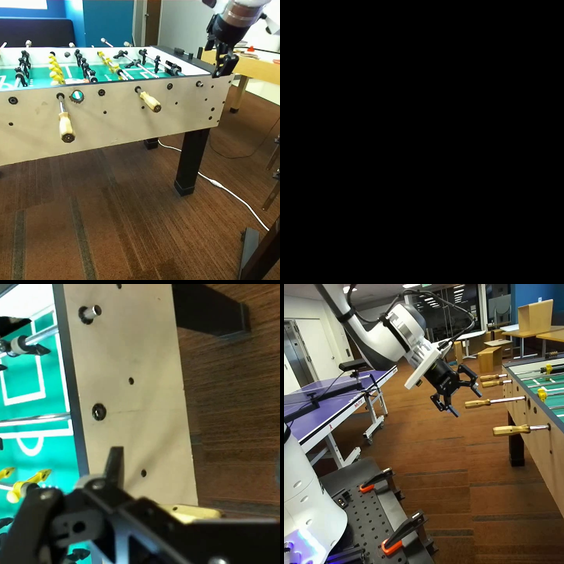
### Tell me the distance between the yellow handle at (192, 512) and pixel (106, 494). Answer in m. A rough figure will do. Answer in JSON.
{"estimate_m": 0.26}

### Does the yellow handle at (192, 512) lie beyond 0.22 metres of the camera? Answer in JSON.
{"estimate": true}

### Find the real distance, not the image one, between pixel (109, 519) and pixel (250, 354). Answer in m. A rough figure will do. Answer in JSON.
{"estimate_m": 1.07}

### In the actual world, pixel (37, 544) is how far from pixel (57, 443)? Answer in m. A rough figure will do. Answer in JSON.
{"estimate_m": 0.57}

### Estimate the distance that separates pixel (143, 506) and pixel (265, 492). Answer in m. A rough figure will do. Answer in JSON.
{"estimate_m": 1.09}

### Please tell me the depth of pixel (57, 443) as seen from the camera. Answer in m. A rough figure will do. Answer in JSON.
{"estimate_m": 0.64}

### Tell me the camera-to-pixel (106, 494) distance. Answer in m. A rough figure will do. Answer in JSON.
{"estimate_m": 0.11}

